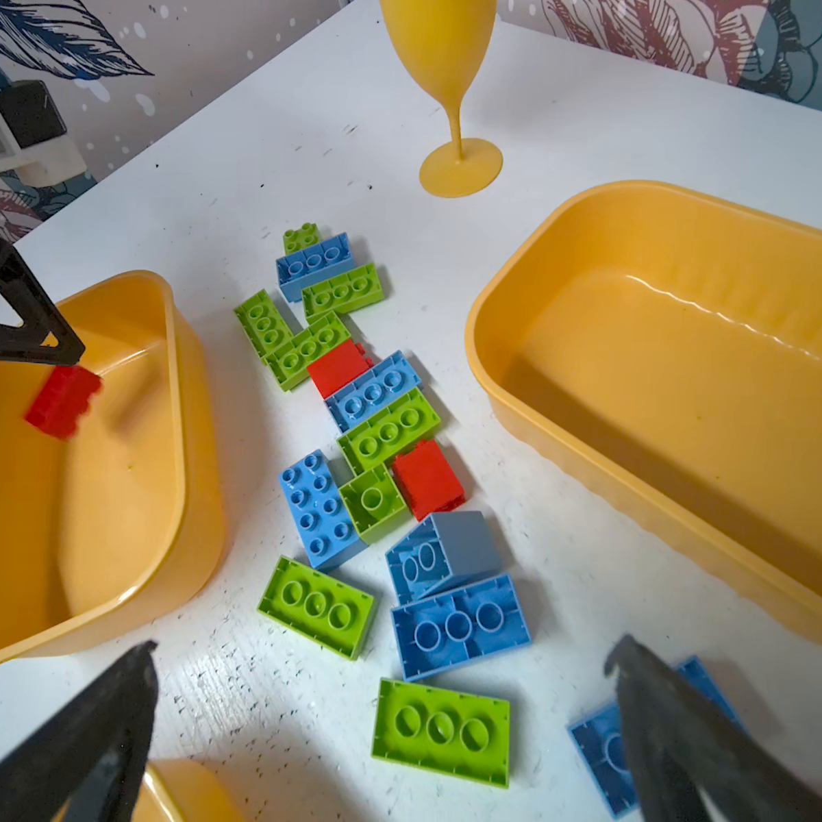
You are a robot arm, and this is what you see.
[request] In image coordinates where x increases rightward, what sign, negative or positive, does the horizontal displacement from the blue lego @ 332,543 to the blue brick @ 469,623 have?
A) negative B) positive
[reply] B) positive
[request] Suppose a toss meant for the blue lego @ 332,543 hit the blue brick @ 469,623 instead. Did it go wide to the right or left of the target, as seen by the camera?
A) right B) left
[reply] A) right
